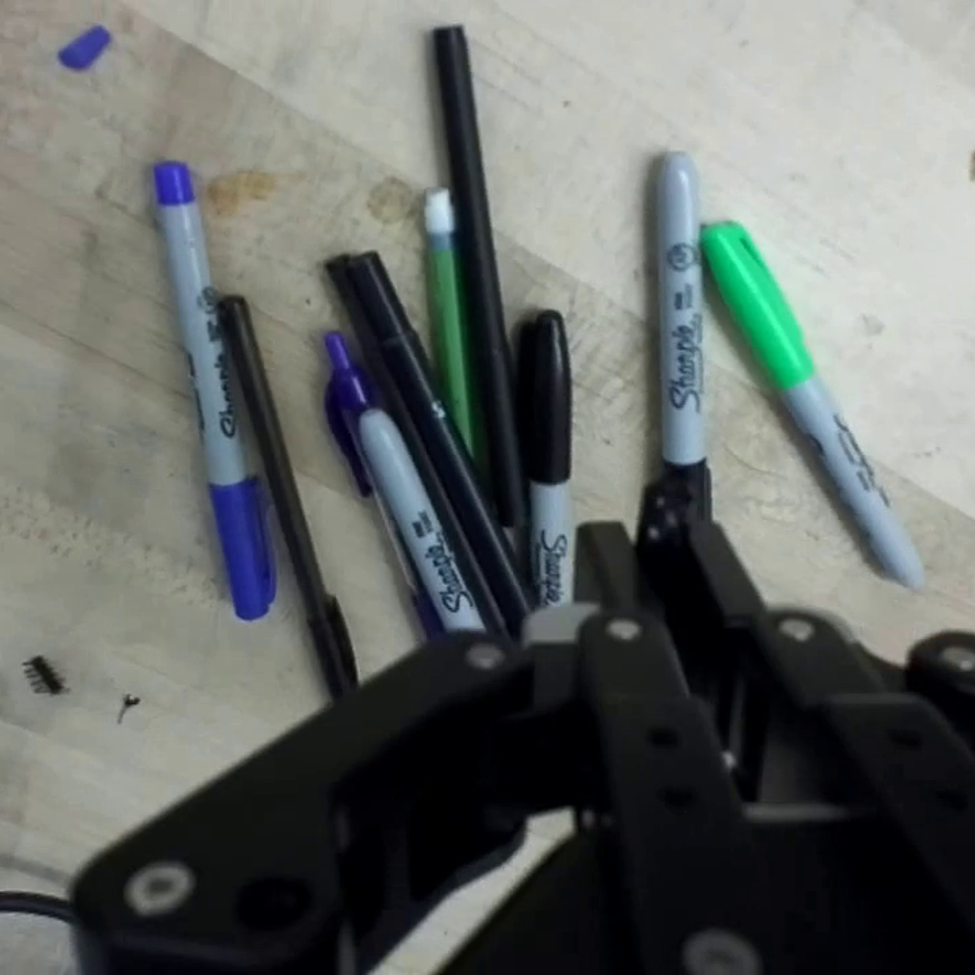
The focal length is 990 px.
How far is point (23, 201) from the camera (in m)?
0.26
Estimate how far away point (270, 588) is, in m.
0.31
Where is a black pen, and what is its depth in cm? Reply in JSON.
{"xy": [328, 631], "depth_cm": 31.6}
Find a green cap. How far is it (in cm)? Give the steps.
Position in the image: (744, 279)
Endpoints: (713, 224), (801, 381)
Size in pixels = sqrt((801 - 713)**2 + (381 - 224)**2) = 180 px
Real size ~ 5.0 cm
Distance = focal length * real size / size in pixels = 990 * 5.0 / 180 = 27.5 cm
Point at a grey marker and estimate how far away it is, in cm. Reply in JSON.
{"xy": [394, 475], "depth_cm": 27.7}
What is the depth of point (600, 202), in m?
0.26
